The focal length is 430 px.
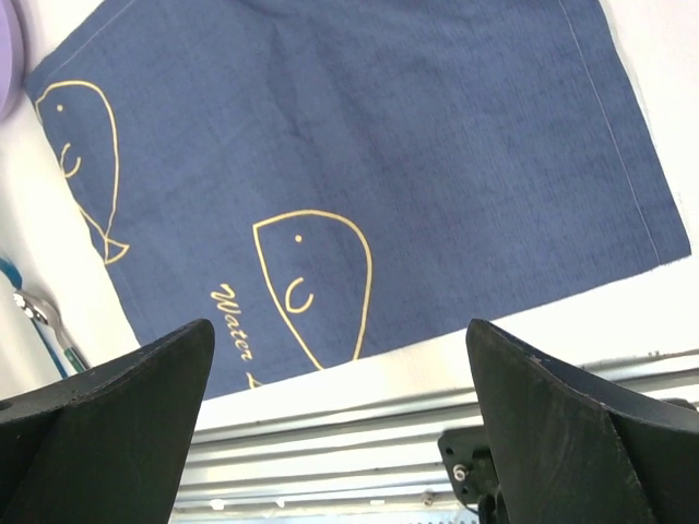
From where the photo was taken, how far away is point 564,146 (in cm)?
30.3

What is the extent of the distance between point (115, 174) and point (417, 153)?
336 millimetres

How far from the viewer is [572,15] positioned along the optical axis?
285 mm

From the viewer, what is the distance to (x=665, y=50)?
0.272m

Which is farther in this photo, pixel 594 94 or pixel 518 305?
pixel 518 305

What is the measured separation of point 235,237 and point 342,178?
5.05 inches

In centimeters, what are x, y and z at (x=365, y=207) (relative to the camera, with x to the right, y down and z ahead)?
(1.4, -4.9, 36.8)

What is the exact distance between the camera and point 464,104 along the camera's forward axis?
1.055ft

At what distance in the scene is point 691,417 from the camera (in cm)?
7.0

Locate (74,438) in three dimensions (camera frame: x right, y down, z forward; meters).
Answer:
(-0.047, 0.030, 0.072)

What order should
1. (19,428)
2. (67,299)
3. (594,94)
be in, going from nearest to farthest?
1. (19,428)
2. (594,94)
3. (67,299)

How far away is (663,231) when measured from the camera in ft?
0.959

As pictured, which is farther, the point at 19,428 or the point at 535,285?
the point at 535,285

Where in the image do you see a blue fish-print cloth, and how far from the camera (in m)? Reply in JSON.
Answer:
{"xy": [360, 142], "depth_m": 0.357}

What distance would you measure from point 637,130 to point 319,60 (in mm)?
244

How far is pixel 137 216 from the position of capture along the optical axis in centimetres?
46.6

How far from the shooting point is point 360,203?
1.207 feet

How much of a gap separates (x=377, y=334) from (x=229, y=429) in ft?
0.749
